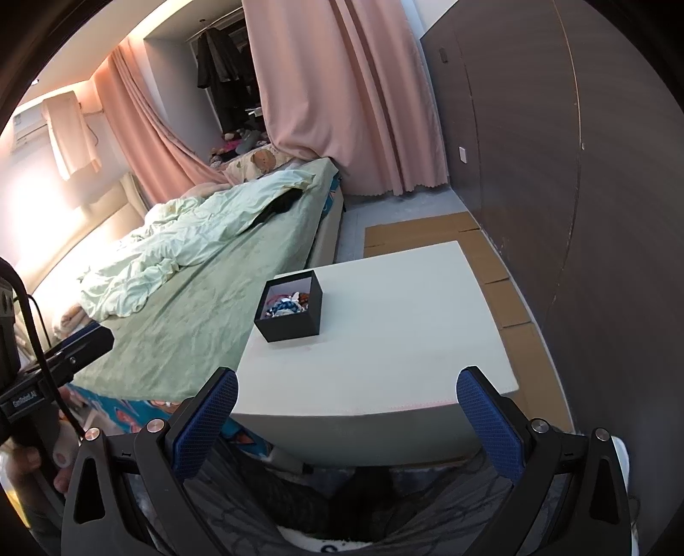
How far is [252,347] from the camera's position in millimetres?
463

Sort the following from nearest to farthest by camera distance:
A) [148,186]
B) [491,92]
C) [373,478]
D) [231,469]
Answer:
[231,469], [373,478], [491,92], [148,186]

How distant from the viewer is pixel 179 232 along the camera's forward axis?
1079 millimetres

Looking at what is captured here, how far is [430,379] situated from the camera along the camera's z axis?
322 millimetres

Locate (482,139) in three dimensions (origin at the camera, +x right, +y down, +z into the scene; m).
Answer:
(0.611, -0.695, 0.913)

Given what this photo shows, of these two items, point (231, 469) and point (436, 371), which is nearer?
point (436, 371)

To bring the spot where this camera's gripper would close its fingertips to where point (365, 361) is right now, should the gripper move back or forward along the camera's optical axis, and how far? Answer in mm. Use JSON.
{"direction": "forward", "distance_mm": 250}

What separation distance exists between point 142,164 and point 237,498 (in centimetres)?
259.8

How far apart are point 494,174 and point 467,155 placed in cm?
37.1

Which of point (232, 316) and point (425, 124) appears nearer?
point (232, 316)

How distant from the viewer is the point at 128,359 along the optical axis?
55.6 cm

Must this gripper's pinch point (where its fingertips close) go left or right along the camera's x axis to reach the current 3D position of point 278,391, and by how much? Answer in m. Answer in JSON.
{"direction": "left", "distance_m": 0.105}

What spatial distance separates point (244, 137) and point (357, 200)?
141.8 cm

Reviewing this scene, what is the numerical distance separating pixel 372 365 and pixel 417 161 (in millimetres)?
1673

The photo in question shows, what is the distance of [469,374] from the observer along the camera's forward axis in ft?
0.31

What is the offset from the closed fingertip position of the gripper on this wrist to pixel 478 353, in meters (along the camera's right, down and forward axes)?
(0.180, 0.045, 0.193)

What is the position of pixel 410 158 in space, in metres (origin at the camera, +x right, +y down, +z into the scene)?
(0.445, -0.937, 1.601)

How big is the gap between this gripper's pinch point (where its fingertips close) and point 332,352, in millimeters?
287

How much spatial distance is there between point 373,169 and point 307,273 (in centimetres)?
148.3

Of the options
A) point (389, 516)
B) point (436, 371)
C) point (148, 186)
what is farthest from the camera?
point (148, 186)

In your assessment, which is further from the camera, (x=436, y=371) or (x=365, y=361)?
(x=365, y=361)

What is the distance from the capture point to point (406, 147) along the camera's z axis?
1546 mm

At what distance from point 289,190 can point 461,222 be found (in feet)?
3.21

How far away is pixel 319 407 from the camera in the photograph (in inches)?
13.28

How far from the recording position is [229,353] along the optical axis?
47.2 cm

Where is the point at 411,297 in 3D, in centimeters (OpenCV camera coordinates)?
(11.4, 0.4, 45.0)

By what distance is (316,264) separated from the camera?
3.225ft
